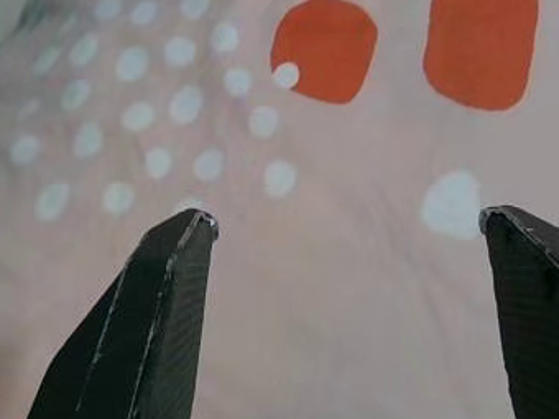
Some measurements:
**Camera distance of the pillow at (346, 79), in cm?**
25.8cm or so.

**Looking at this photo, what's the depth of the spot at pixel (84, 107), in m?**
Looks like 0.264m.

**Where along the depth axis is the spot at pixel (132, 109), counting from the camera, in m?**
That's 0.261m.

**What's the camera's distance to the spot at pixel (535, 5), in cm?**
26.9cm or so.

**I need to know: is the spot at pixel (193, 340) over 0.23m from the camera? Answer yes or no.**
no

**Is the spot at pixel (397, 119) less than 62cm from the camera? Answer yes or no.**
yes

